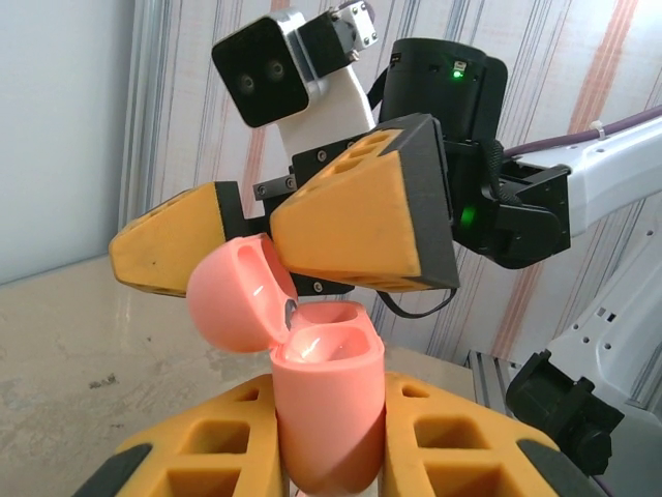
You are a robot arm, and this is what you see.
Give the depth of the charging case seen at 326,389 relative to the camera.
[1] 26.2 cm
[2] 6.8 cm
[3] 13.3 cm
2
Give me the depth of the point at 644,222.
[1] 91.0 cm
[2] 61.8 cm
2
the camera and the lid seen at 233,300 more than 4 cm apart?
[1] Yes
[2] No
1
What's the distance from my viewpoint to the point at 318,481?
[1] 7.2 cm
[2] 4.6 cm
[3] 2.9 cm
1
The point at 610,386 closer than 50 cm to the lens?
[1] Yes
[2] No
1
